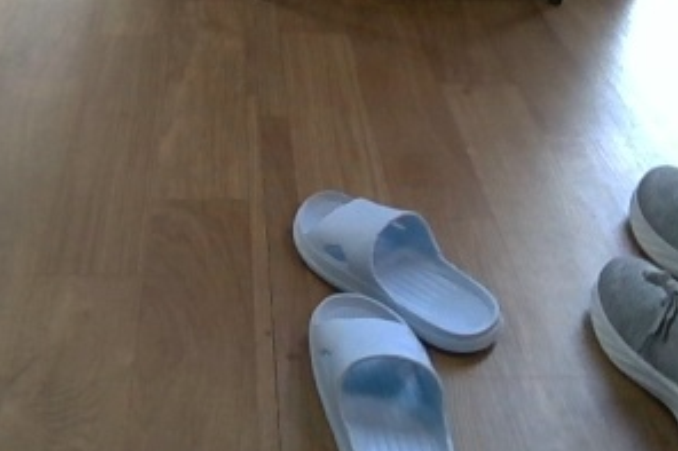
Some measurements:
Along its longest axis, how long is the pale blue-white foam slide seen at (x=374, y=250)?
0.222 meters
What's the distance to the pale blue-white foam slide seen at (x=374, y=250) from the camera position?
0.830 meters
